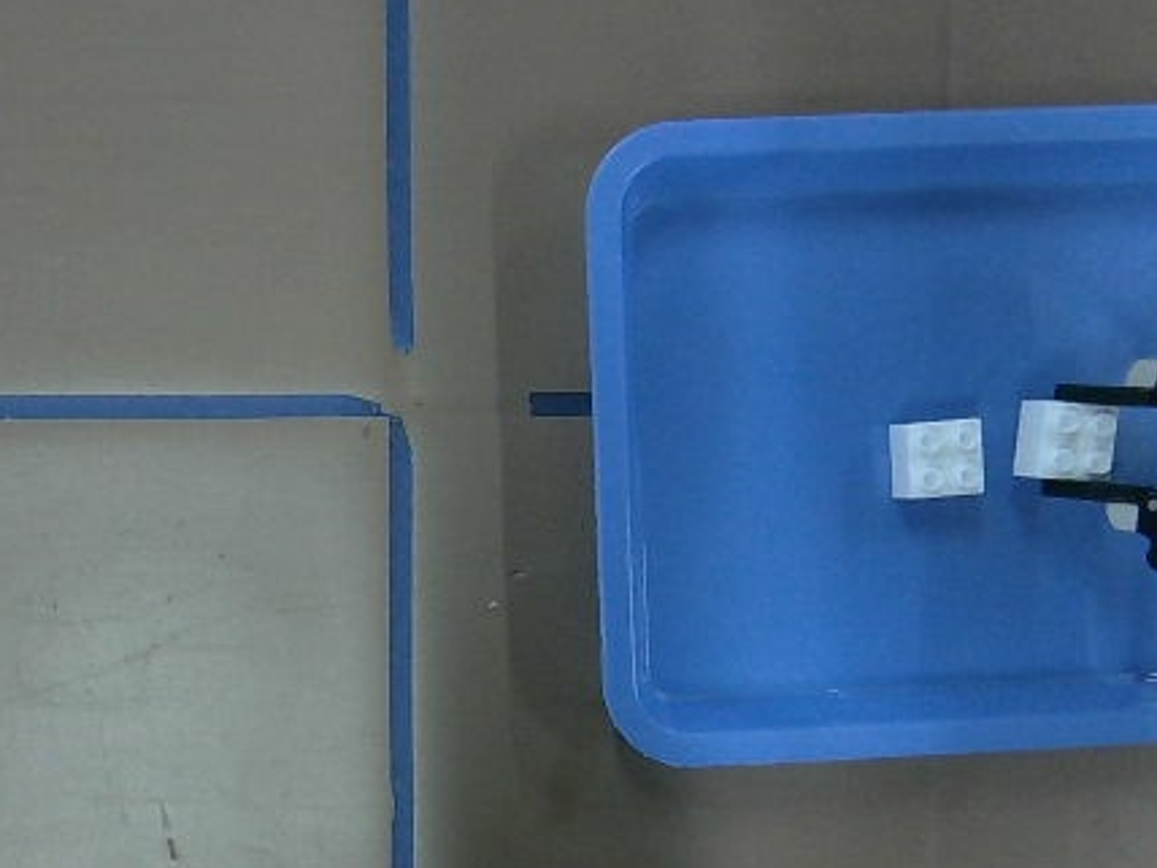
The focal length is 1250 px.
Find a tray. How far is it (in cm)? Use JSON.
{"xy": [817, 282], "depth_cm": 54.2}
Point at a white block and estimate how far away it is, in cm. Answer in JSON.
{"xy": [936, 458], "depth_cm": 52.8}
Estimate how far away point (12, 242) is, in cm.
53.5
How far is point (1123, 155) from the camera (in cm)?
52.7
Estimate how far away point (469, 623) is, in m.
0.550
